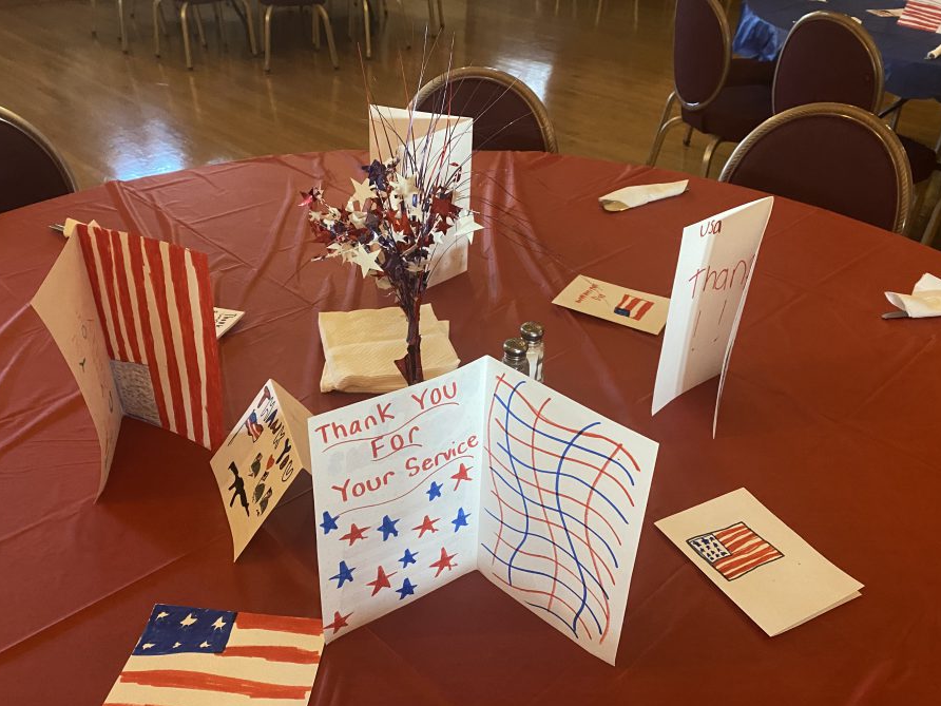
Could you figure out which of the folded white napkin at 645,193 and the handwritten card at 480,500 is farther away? the folded white napkin
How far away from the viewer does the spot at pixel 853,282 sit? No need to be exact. about 134 centimeters
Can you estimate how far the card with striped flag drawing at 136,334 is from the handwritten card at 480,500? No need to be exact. about 36 centimeters
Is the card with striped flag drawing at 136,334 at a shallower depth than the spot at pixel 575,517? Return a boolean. false
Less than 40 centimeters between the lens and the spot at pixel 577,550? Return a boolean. false
